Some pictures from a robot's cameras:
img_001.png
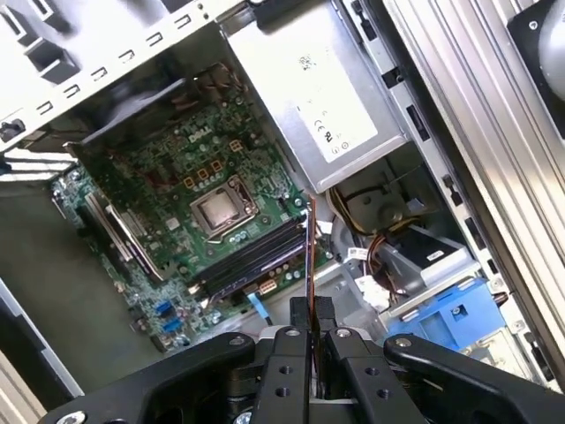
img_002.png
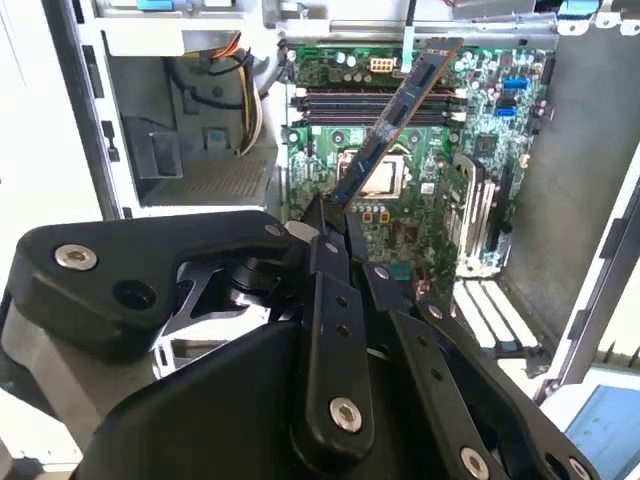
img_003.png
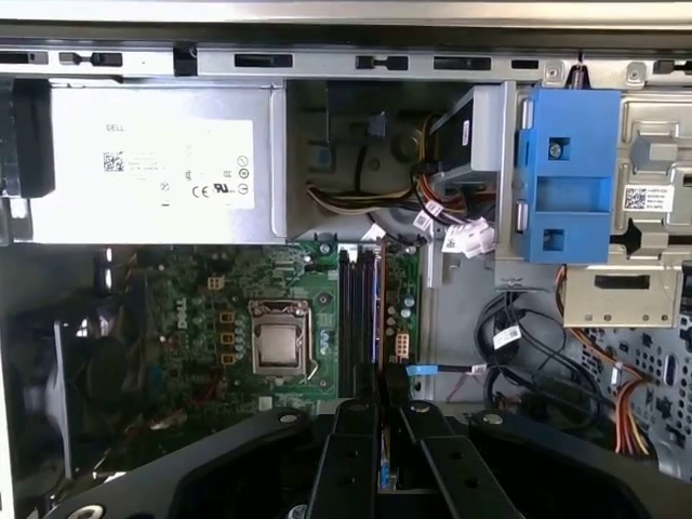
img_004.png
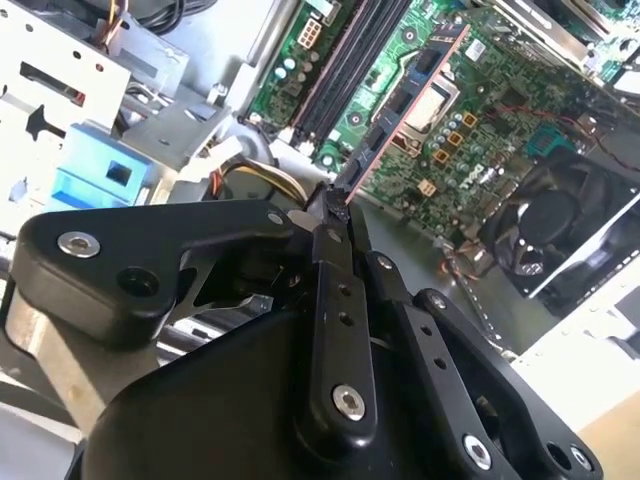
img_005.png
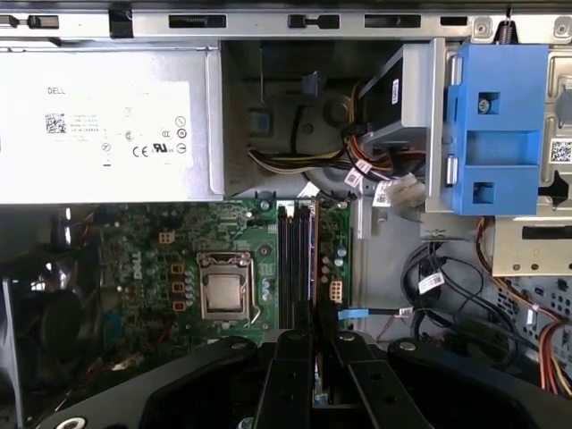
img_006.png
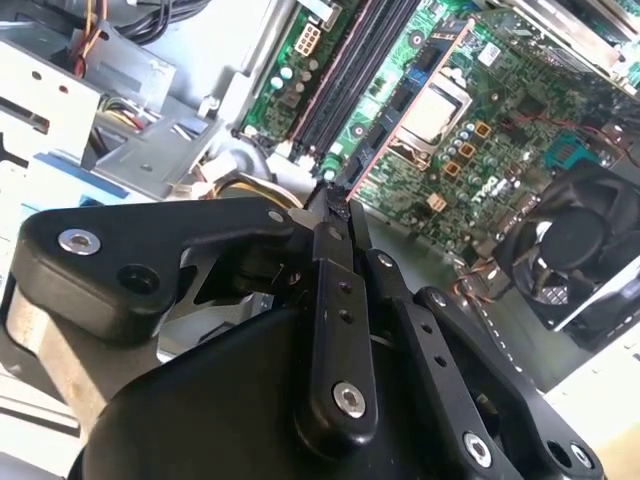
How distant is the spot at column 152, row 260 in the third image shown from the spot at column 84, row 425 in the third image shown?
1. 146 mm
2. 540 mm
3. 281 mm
1.
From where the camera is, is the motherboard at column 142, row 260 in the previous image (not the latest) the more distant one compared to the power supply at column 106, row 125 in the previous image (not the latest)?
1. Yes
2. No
1.
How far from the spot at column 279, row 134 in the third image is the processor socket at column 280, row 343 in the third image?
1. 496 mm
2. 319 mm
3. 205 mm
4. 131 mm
3.
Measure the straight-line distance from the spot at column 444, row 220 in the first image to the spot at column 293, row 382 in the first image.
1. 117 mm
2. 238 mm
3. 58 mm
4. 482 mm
2.
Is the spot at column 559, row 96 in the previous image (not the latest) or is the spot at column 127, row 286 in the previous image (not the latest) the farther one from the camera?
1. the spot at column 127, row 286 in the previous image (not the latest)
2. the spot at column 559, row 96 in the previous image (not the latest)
1.
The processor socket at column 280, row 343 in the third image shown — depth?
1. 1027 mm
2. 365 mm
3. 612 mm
2.
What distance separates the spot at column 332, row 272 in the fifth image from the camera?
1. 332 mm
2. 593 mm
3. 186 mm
1.
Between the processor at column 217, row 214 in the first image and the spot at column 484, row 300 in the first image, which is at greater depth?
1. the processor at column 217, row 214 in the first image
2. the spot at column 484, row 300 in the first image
1.
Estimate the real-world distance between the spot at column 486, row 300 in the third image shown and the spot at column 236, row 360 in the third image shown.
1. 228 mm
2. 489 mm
1.
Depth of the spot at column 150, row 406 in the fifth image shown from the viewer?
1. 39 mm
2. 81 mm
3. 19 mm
2.
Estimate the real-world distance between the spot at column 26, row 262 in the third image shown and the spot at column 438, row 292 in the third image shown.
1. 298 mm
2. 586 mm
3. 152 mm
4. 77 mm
1.
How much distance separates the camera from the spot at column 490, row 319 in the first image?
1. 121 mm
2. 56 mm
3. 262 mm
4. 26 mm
3.
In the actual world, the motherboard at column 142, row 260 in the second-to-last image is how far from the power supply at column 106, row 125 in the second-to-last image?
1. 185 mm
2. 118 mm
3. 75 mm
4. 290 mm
1.
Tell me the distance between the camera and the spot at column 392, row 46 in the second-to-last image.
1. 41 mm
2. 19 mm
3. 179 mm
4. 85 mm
3.
